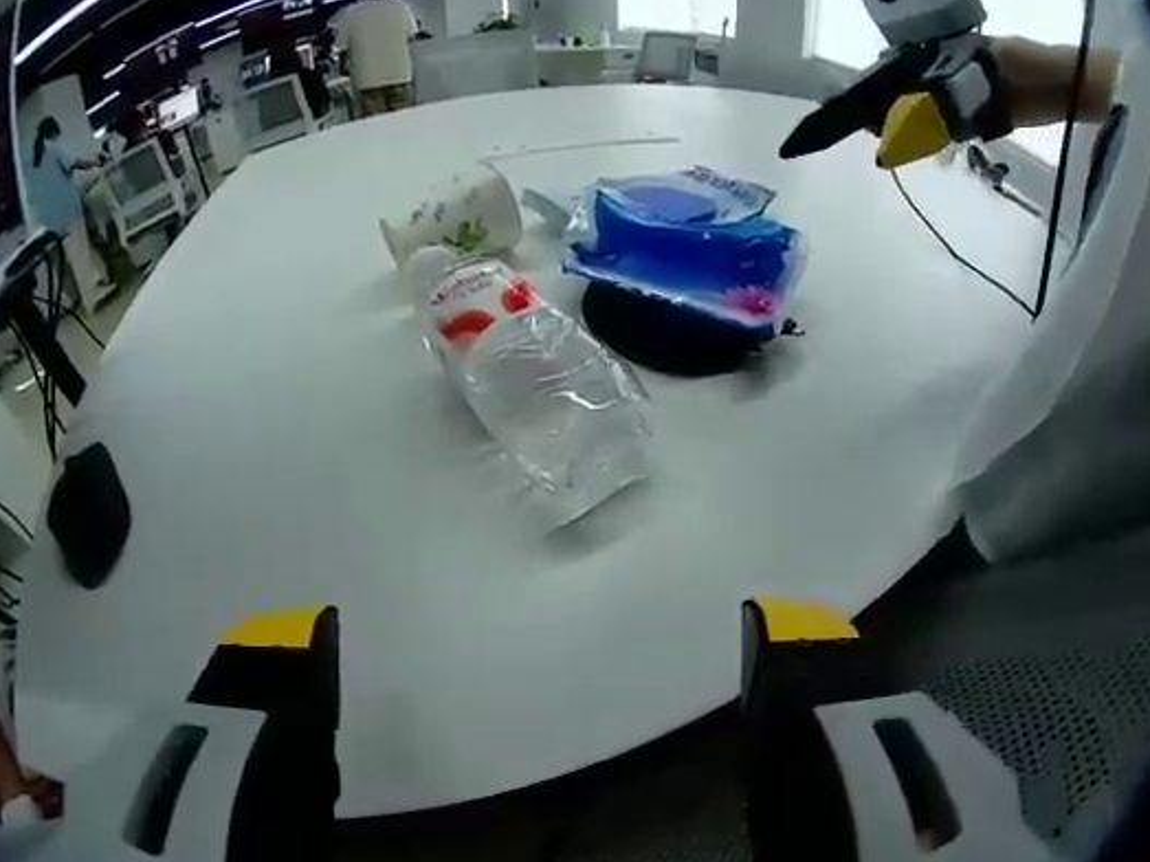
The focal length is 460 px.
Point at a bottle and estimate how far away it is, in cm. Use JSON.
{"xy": [542, 385], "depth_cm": 17.8}
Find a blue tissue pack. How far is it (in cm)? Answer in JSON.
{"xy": [684, 238], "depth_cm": 25.1}
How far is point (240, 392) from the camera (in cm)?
24.8
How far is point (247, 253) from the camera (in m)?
0.40
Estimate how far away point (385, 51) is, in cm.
191.1
